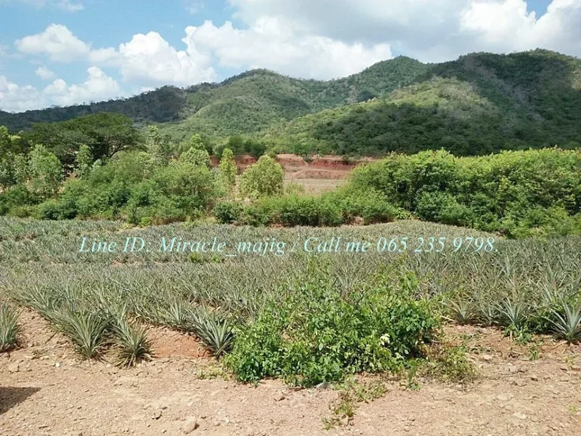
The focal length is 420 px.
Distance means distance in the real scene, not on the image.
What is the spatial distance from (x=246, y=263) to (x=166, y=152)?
22831mm

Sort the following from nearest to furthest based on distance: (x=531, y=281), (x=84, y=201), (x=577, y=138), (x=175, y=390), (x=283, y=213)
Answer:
(x=175, y=390), (x=531, y=281), (x=283, y=213), (x=84, y=201), (x=577, y=138)

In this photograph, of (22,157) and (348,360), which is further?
(22,157)

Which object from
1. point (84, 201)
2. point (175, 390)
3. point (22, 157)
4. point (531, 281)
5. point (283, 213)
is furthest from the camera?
point (22, 157)

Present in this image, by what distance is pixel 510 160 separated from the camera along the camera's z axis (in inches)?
542

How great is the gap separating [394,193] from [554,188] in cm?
544

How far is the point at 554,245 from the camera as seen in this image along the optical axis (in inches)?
269

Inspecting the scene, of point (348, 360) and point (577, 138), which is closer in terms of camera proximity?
point (348, 360)

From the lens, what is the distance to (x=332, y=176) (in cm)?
3412

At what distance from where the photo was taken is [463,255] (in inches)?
255

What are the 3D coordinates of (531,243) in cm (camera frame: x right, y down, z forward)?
(409, 43, 712)

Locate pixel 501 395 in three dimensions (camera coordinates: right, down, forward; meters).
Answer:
(1.61, 1.36, 3.21)

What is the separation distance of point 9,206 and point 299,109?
187 feet

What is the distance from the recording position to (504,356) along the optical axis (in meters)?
3.98

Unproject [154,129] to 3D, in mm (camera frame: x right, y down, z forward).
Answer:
(-8881, -5742, 27344)

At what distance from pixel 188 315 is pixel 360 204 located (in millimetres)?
11525

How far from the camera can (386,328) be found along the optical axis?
12.4 ft

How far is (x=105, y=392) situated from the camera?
3869mm

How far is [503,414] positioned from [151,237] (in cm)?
1123

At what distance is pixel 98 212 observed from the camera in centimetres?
1812

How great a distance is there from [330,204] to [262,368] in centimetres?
1184

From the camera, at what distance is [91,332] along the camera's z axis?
4.73 metres

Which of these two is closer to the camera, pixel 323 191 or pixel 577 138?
pixel 323 191
